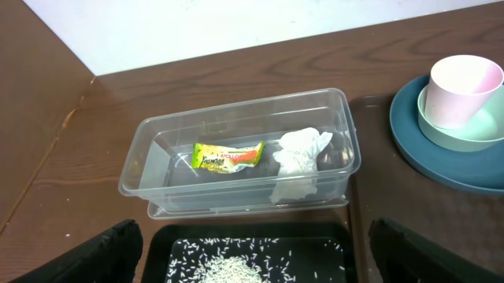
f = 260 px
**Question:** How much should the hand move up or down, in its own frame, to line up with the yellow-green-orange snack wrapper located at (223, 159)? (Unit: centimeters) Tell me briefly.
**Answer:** It's 14.2 centimeters down.

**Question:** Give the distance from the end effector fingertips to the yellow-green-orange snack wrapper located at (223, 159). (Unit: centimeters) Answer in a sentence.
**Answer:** Measured from the fingertips, the yellow-green-orange snack wrapper located at (223, 159) is 33.4 centimeters away.

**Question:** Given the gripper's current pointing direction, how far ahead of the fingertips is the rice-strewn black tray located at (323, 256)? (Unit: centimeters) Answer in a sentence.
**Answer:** In the pointing direction, the distance still to close between the jaws and the rice-strewn black tray located at (323, 256) is 16.0 centimeters.

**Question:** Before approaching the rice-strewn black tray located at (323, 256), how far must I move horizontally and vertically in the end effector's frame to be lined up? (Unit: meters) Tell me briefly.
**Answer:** It's 0.091 meters to the right and 0.206 meters down.

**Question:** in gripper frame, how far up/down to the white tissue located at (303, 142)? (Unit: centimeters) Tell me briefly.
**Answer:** Move 10.2 centimeters down.

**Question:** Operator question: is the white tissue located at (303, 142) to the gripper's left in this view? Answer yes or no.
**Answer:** no

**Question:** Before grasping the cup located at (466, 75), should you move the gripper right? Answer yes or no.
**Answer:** yes

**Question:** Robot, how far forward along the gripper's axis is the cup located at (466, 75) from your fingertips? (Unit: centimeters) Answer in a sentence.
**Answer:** In the pointing direction, the distance still to close between the jaws and the cup located at (466, 75) is 27.1 centimeters.

